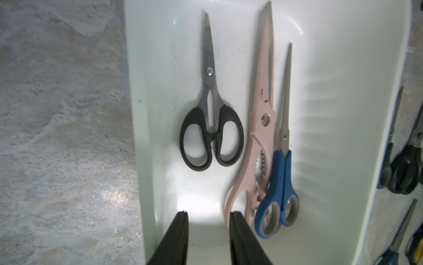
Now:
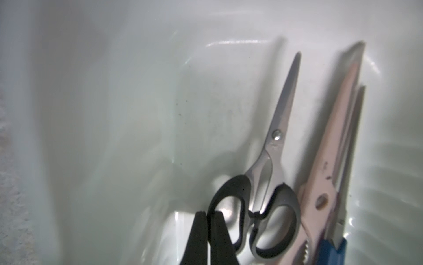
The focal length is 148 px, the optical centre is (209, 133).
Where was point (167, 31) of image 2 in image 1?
out of view
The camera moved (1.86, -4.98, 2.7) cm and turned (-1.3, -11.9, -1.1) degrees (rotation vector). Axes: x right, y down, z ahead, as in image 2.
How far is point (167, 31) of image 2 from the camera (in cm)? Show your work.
In image 1: out of view, so can't triangulate
Depth by eye ≈ 6.8 cm
